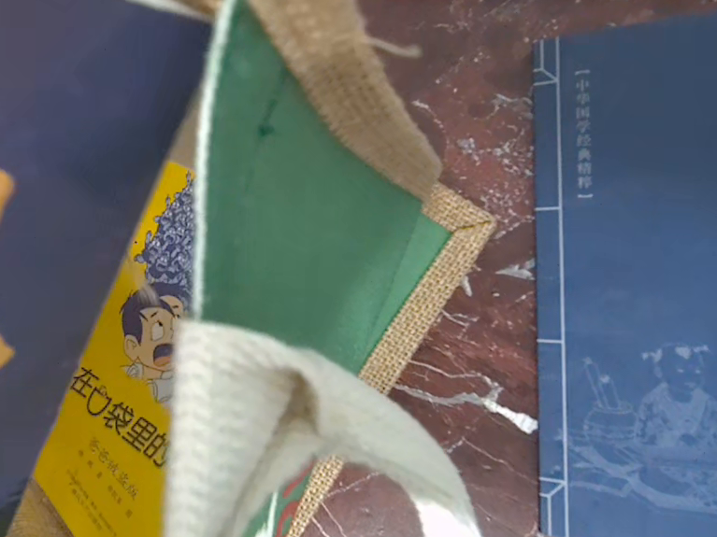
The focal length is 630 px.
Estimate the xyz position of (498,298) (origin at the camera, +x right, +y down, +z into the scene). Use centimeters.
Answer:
(5.4, 1.1, 29.5)

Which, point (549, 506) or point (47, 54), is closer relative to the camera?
point (47, 54)

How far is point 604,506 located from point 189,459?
230 mm

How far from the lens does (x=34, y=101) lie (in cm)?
6.2

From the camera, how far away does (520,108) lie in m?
0.301

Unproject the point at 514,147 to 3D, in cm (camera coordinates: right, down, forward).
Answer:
(6.1, -4.9, 30.0)

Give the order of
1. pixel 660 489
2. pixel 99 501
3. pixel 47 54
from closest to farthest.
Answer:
pixel 47 54 < pixel 660 489 < pixel 99 501

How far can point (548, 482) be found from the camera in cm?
27.5

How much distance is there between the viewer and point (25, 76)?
0.060 meters

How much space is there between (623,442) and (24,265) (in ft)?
0.800

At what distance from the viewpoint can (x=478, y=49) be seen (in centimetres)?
30.8

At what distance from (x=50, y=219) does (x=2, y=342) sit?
2.1 centimetres

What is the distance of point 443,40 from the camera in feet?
1.024

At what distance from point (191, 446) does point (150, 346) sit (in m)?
0.260

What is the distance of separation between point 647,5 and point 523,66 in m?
0.047

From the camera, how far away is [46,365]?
9.3cm

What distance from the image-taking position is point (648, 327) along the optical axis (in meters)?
0.273

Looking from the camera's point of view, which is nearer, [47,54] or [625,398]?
[47,54]

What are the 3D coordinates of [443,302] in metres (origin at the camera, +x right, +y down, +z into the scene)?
(0.033, 0.013, 0.297)

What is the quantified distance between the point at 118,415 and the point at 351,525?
12.7 centimetres

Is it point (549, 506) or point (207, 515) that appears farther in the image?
point (549, 506)

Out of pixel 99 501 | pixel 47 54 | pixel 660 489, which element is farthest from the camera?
pixel 99 501

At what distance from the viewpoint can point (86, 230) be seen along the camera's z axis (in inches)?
3.24
